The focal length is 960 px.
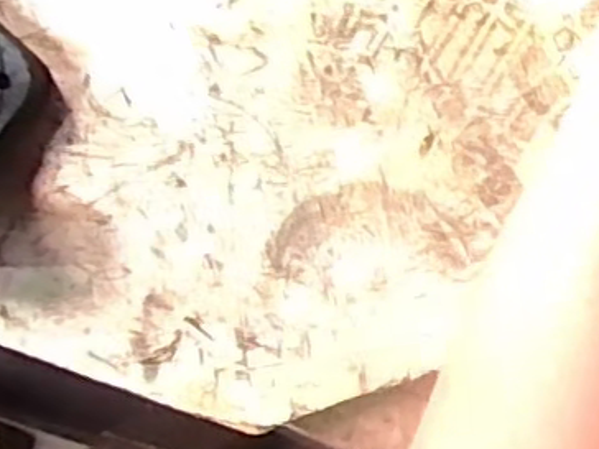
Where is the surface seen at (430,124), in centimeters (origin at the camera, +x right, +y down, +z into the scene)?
(7.1, -5.4, 51.5)

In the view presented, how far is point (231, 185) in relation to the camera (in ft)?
1.805

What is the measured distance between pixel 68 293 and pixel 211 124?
0.410 feet

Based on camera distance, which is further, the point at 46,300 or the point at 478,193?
the point at 46,300

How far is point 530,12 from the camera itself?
0.491 m

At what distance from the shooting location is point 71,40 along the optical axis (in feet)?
1.889

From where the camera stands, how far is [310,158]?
1.766 feet

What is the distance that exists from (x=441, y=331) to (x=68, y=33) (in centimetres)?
27.3

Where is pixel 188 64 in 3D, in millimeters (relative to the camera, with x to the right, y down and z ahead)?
(-61, -90, 556)

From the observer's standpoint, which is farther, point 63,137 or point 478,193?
point 63,137

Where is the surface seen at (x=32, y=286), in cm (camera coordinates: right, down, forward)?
(-14.7, 3.4, 58.2)

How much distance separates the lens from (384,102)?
1.717 feet

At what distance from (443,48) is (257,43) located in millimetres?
106

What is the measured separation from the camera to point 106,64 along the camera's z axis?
57.0 centimetres

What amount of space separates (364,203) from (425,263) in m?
0.047

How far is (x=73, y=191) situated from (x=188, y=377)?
0.123 meters

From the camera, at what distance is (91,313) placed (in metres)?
0.572

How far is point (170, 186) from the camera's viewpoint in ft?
1.837

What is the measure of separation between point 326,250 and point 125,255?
11.4cm

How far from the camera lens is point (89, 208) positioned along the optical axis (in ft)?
1.865
